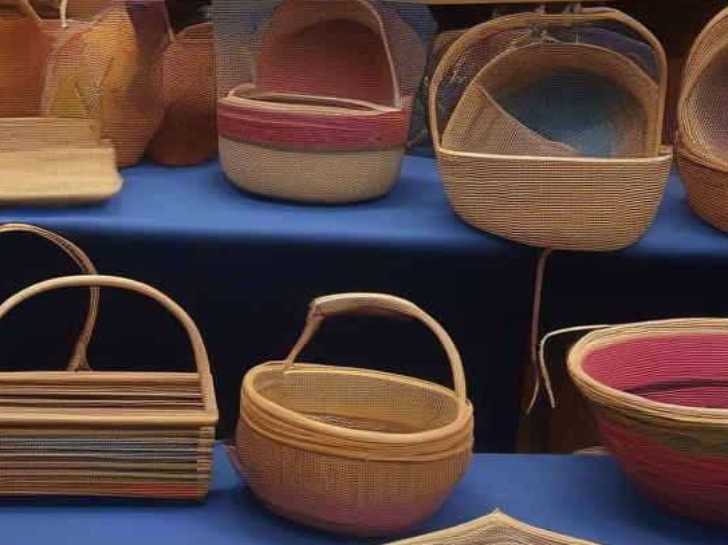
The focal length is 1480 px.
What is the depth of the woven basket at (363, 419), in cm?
185.5
